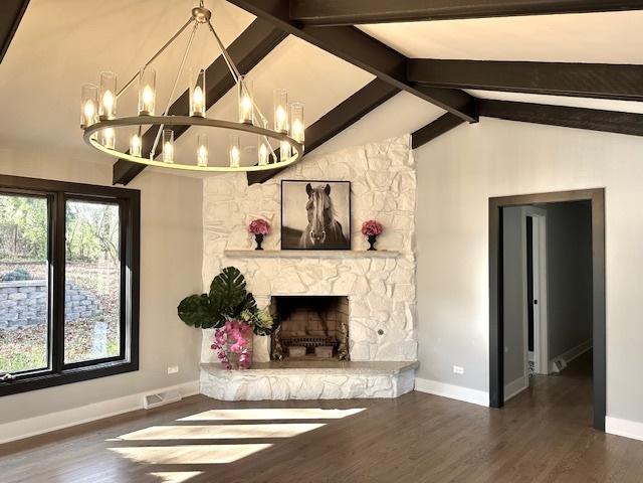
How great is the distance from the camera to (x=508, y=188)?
4816 millimetres

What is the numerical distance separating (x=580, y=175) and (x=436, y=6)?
278 centimetres

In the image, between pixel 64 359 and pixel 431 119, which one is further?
pixel 431 119

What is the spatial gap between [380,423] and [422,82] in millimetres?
2980

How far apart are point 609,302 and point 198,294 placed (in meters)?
4.10

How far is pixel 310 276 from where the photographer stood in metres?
5.52

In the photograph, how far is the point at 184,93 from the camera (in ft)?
12.3

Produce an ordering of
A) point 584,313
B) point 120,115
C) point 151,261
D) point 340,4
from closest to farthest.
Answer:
point 340,4, point 120,115, point 151,261, point 584,313

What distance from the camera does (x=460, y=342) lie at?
5.18 meters

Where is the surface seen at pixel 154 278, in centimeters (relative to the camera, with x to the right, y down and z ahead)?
(-177, 39, 509)

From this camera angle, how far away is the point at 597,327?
165 inches

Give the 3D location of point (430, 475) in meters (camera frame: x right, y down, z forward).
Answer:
(0.76, 1.63, 3.36)

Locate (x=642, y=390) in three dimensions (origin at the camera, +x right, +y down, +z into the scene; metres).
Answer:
(2.64, 1.23, 3.95)

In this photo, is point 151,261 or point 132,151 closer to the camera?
point 132,151

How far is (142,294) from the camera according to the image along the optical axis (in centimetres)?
498

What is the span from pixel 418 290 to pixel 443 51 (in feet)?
9.64

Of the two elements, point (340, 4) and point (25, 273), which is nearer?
point (340, 4)

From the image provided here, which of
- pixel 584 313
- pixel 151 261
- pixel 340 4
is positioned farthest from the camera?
pixel 584 313

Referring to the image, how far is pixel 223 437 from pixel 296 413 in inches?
33.5

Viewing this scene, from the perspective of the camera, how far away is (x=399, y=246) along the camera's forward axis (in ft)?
18.4

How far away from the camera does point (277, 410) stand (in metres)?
4.75

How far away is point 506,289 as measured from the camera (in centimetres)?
526

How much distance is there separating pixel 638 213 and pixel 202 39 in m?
3.70
